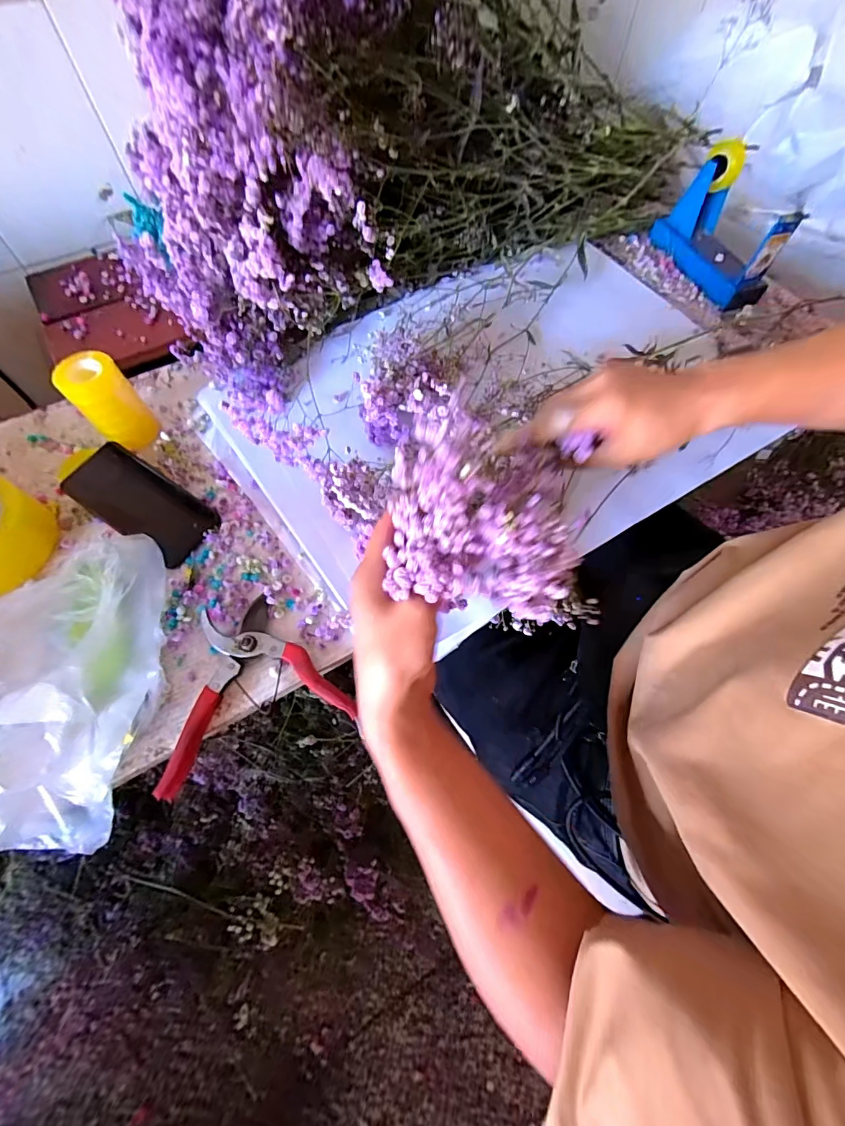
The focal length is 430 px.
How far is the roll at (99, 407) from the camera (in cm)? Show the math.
Edge pixels: (67, 357), (153, 444)
Physical size across the view ≈ 13.8 cm
Size in pixels = √((153 - 67)² + (444 - 357)²) = 122 px
Distance = focal length × physical size / size in pixels = 430 × 13.8 / 122 = 48.6 cm
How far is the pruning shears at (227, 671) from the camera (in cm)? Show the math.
Edge pixels: (152, 794), (355, 705)
Physical size across the view ≈ 20.1 cm
Size in pixels = √((355 - 152)² + (794 - 705)²) = 222 px
Distance = focal length × physical size / size in pixels = 430 × 20.1 / 222 = 38.9 cm
